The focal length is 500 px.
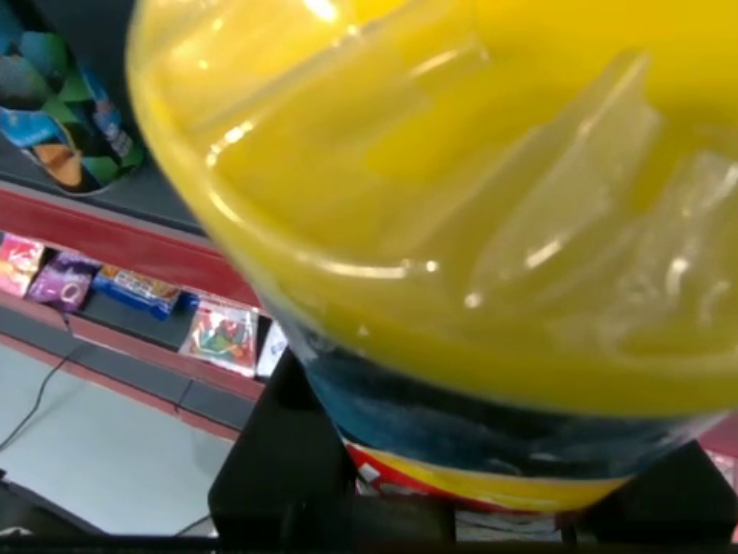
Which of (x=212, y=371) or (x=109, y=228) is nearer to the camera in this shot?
(x=109, y=228)

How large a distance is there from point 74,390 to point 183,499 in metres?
0.41

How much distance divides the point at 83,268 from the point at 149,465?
0.53 meters

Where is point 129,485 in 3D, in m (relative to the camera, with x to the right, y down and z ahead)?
(-0.529, 0.465, 1.159)

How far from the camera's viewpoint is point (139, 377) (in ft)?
4.00

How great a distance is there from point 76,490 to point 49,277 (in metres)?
0.58

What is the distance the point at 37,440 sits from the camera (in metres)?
1.25

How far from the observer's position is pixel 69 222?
375mm

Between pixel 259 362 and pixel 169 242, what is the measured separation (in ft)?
1.39

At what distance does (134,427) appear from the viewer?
1214 mm

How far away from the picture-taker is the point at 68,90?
0.31m

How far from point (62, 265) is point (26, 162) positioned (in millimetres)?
558

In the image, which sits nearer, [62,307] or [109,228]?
[109,228]

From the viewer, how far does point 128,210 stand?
349 mm

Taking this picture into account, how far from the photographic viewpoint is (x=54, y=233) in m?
0.39

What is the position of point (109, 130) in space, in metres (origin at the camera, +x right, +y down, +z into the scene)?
(-0.168, -0.096, 0.341)

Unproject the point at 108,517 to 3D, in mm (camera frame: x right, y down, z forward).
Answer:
(-567, 527, 1142)

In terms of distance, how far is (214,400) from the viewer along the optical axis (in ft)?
3.79

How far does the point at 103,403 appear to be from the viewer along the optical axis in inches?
49.47

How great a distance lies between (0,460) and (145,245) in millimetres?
1250
